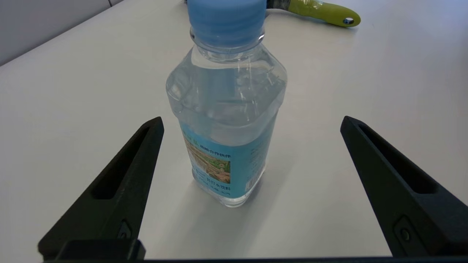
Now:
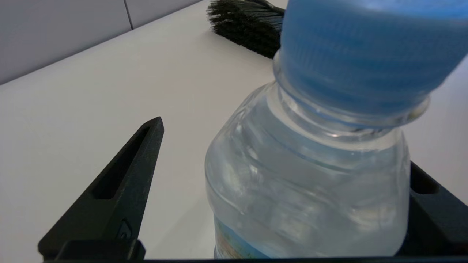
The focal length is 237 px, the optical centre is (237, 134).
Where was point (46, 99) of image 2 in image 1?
[47, 73]
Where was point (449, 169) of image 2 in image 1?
[374, 101]
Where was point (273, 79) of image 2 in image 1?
hidden
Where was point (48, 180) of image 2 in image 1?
[63, 133]
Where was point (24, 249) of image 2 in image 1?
[57, 177]
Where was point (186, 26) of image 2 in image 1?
[160, 0]
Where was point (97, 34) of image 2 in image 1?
[79, 13]
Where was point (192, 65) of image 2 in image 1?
[168, 35]
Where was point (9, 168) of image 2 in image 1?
[31, 126]
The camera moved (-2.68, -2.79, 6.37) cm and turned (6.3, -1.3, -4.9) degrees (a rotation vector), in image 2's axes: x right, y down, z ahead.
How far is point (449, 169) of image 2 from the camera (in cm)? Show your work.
Match in image 1: (374, 101)
Lens distortion: small
Corrected for the turn = (374, 101) rotated by (-6.3, 1.3, 4.9) degrees = (382, 139)
Parallax in x = 382 - 449 = -67 px
Pixels from centre = 382 - 237 = 145 px
Depth = (focal length * move right - pixels from centre * move ahead) / parallax = (237 * (-2.68) - 145 * 6.37) / (-67) = (-635.16 - 923.65) / (-67) = -1558.81 / (-67) = 23.3 cm
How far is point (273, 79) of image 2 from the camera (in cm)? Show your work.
Match in image 1: hidden, so can't triangulate
Depth ≈ 29.8 cm
